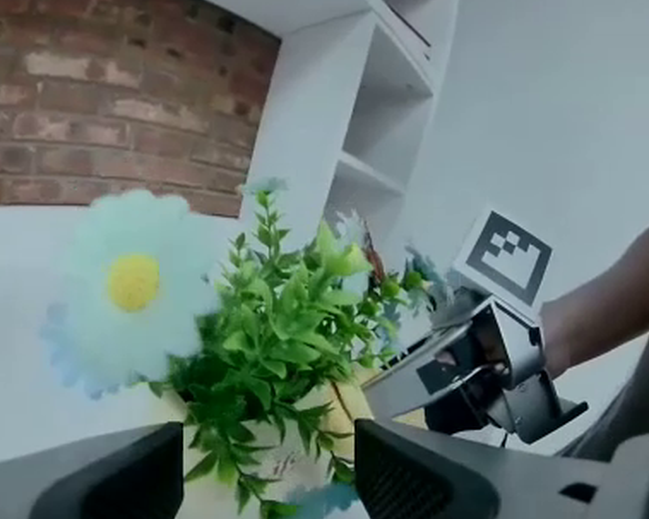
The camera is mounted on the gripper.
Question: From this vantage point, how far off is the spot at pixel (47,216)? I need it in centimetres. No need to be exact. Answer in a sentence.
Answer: Measured from the camera, the spot at pixel (47,216) is 28 cm away.

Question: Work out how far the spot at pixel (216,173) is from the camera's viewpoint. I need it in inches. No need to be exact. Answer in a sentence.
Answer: The spot at pixel (216,173) sits 23 in from the camera.

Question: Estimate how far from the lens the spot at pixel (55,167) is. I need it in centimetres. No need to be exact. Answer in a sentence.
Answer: Relative to the camera, the spot at pixel (55,167) sits at a depth of 32 cm.

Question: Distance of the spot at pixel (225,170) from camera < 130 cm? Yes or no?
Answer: Yes.

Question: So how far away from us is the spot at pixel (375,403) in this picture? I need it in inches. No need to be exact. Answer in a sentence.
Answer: The camera is separated from the spot at pixel (375,403) by 7 in.

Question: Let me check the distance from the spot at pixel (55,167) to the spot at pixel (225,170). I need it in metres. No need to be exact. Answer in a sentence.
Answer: A straight line from the spot at pixel (55,167) to the spot at pixel (225,170) would be 0.37 m long.

